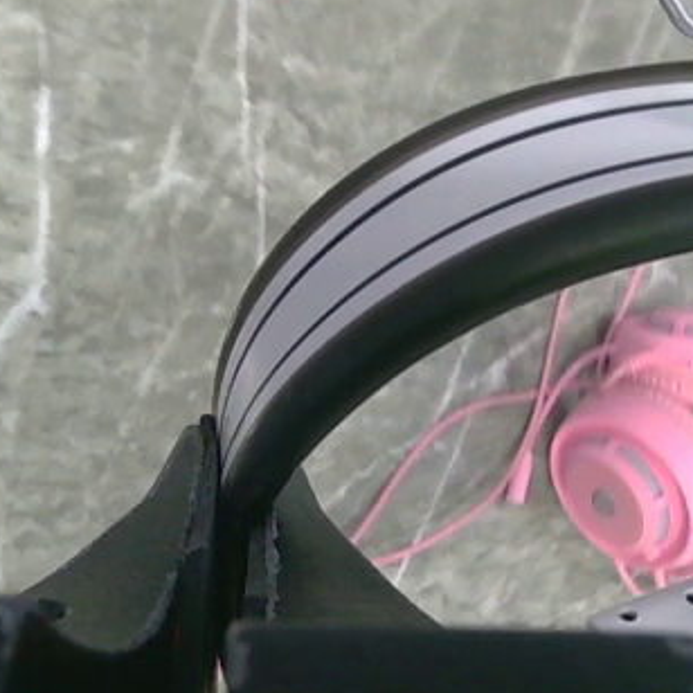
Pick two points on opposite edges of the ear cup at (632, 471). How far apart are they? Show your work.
Real size ≈ 10.4 cm
Opposite edges: (625, 562), (639, 383)
Size in pixels = √((639 − 625)² + (562 − 383)²) = 180 px
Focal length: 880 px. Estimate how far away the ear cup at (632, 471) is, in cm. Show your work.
Depth = focal length × real size ÷ size in pixels = 880 × 10.4 ÷ 180 = 50.8 cm
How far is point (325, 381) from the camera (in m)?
0.098
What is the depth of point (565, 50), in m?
0.517
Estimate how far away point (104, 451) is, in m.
0.426
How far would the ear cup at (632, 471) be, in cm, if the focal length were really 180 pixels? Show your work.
Depth = focal length × real size ÷ size in pixels = 180 × 10.4 ÷ 180 = 10.4 cm
